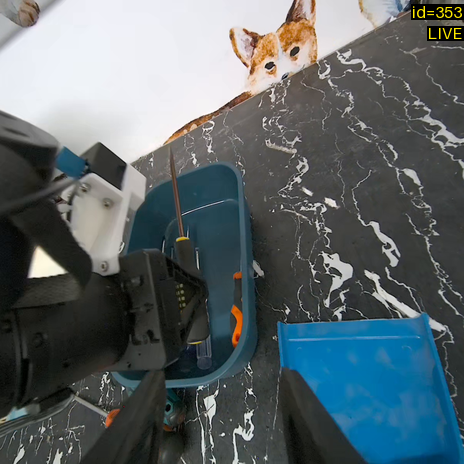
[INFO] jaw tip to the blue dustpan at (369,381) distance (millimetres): 189
